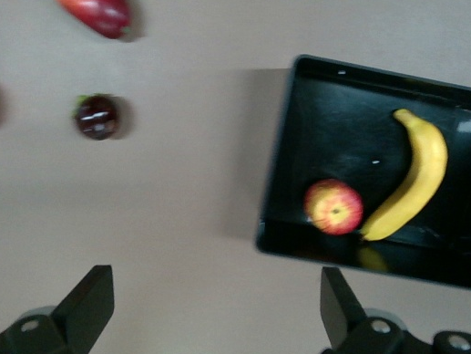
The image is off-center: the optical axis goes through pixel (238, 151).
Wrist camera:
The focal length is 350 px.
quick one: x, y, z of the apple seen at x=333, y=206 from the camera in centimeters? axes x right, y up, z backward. (12.3, -7.1, -45.7)
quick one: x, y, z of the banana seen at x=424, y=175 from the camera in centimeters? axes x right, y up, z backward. (25.1, -3.2, -47.4)
